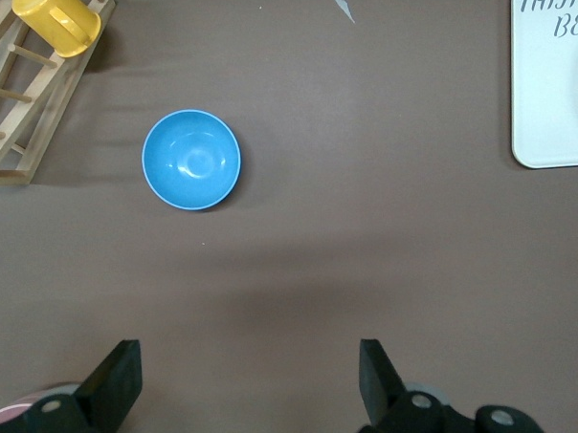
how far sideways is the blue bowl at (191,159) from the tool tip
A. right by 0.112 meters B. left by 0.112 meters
B
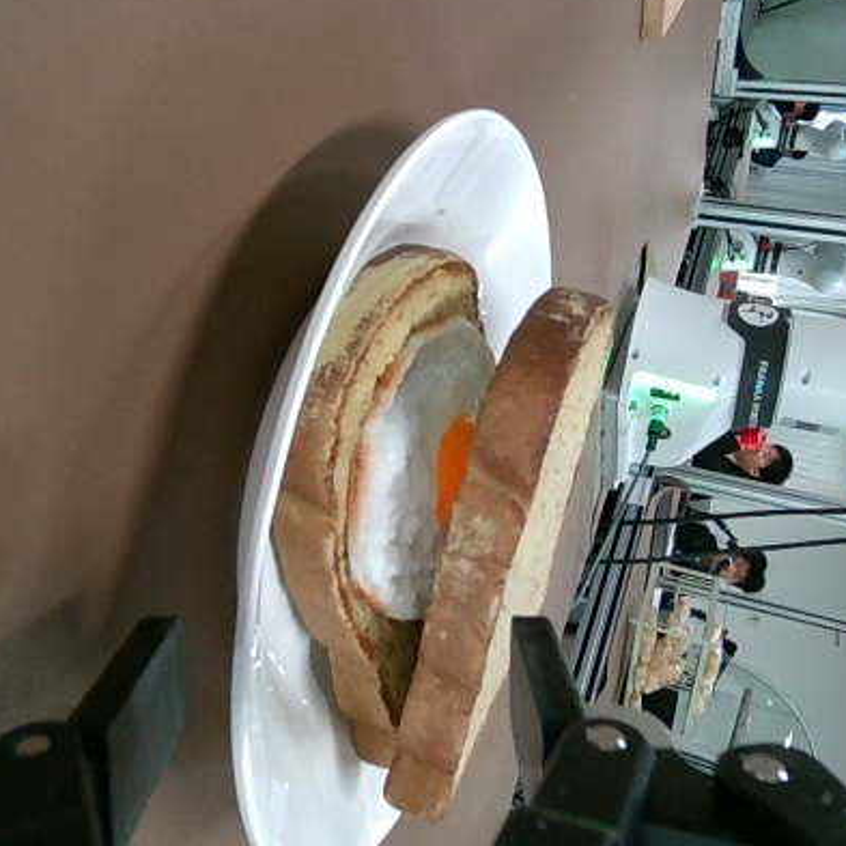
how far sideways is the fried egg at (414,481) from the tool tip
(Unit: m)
right by 0.014 meters
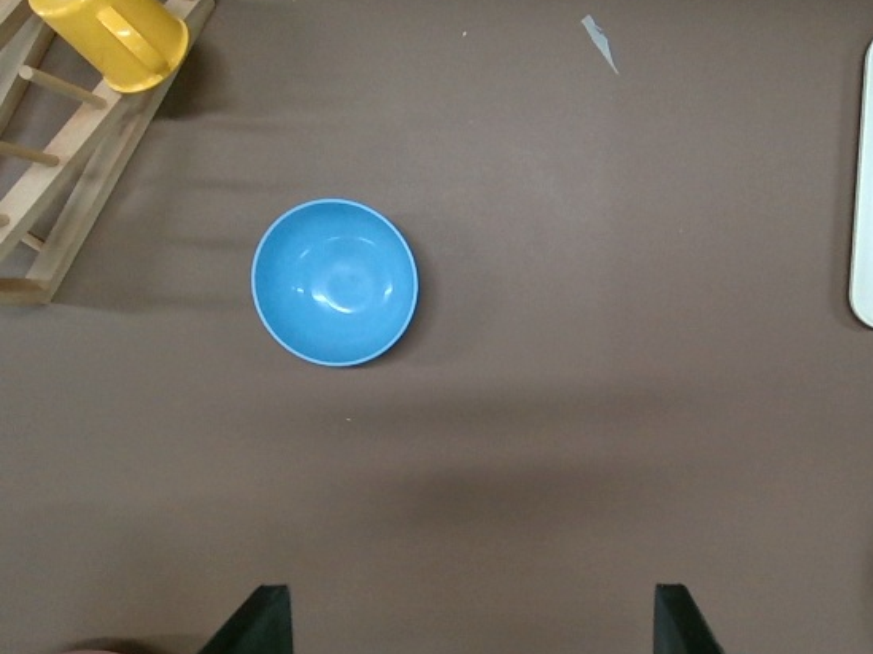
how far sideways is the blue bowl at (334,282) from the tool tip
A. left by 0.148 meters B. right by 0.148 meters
A
